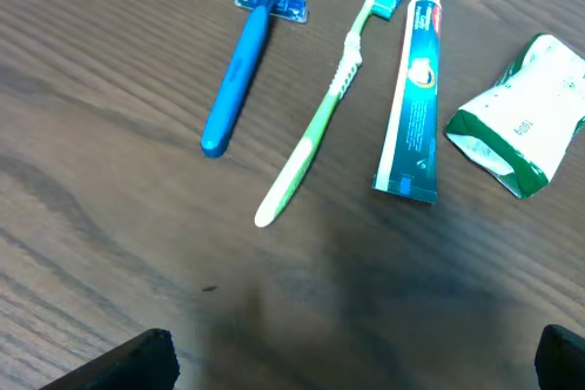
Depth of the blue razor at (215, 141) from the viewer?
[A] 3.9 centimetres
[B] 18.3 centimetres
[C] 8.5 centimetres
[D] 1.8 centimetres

[B]

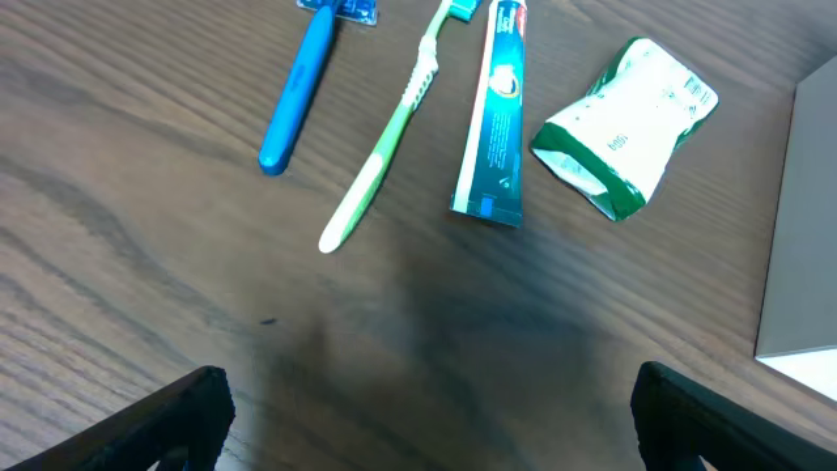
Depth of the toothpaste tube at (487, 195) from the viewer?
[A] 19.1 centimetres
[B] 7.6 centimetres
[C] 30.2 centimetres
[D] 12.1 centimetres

[A]

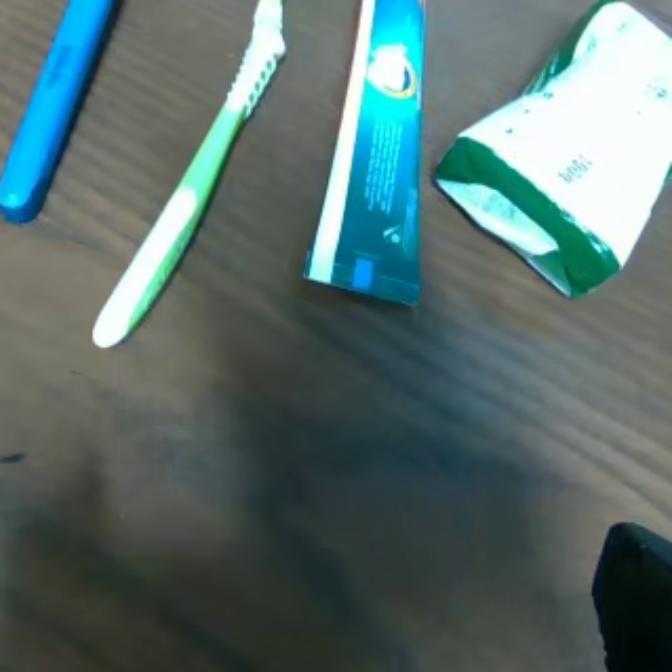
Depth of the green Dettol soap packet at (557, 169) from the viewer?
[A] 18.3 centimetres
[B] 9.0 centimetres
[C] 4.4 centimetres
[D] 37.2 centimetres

[A]

